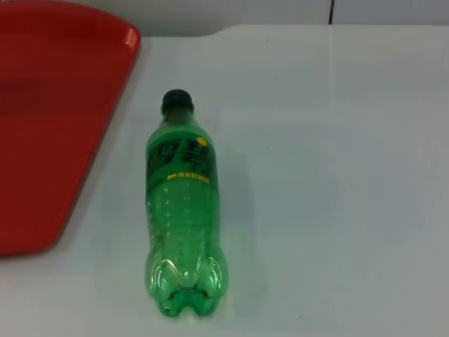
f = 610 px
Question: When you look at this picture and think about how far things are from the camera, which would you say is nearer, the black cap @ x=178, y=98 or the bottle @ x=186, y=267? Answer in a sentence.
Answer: Between the black cap @ x=178, y=98 and the bottle @ x=186, y=267, the one closer to the camera is the bottle.

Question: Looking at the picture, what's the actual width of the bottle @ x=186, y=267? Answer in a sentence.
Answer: The real-world width of the bottle @ x=186, y=267 is close to 5.8 cm.

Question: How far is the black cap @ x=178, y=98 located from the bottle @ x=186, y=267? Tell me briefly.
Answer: The black cap @ x=178, y=98 and the bottle @ x=186, y=267 are 20.7 cm apart.

